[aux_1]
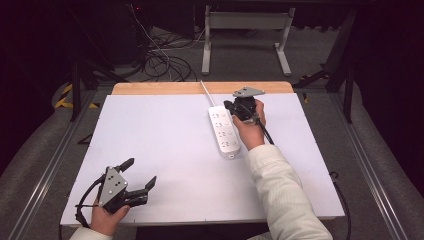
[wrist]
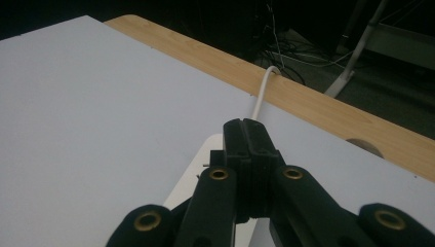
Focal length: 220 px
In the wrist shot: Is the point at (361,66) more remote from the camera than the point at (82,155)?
yes
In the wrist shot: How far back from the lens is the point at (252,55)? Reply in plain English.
Roughly 65.1 in from the viewpoint.
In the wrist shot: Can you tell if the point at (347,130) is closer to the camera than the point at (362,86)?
yes
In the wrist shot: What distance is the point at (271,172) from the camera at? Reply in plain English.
2.9 in.
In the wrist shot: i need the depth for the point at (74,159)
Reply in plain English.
The depth is 8.8 in.
